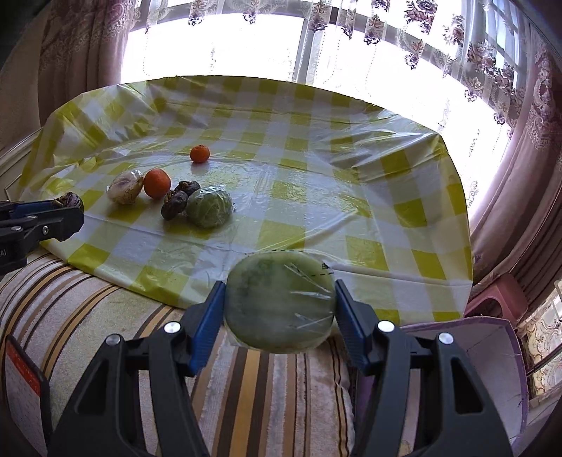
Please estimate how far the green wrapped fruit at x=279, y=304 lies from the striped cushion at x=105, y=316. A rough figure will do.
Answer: 15 cm.
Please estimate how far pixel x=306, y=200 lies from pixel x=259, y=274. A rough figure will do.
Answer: 24 cm.
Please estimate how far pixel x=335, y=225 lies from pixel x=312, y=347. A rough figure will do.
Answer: 22 cm.
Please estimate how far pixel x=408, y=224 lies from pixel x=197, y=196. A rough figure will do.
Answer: 34 cm.
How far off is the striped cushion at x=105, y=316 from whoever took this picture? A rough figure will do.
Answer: 13 cm.
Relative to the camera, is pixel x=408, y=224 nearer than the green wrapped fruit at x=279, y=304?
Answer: Nope.
